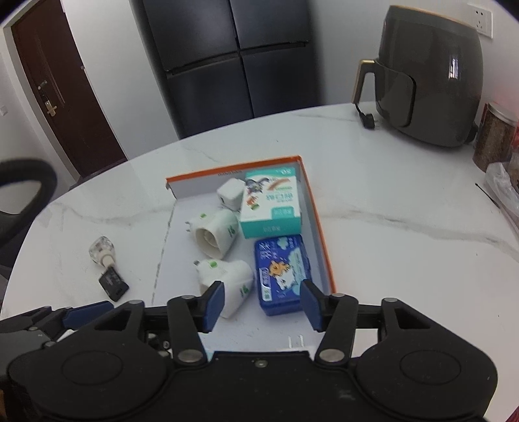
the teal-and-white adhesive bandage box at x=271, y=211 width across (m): 0.068
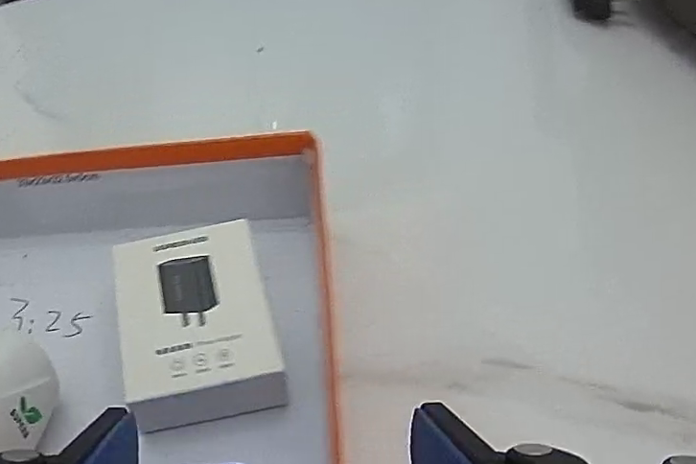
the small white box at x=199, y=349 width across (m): 0.056
